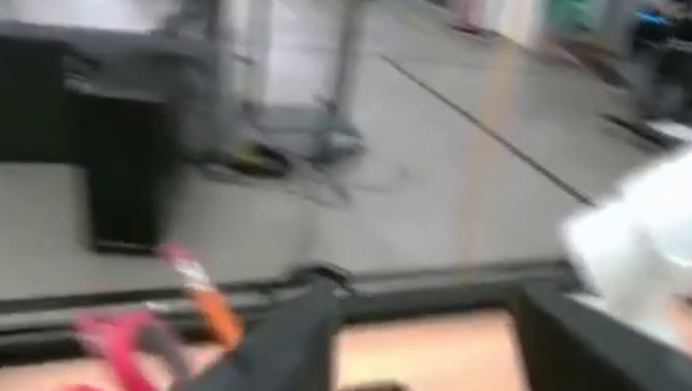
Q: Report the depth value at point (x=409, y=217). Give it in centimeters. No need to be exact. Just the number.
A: 244
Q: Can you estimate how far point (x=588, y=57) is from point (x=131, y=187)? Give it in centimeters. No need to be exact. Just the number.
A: 447
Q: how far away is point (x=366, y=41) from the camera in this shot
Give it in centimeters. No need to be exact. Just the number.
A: 452
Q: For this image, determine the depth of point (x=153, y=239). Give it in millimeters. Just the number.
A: 1804
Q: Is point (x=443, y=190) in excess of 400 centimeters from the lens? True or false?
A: false
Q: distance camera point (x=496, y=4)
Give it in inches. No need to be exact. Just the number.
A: 190
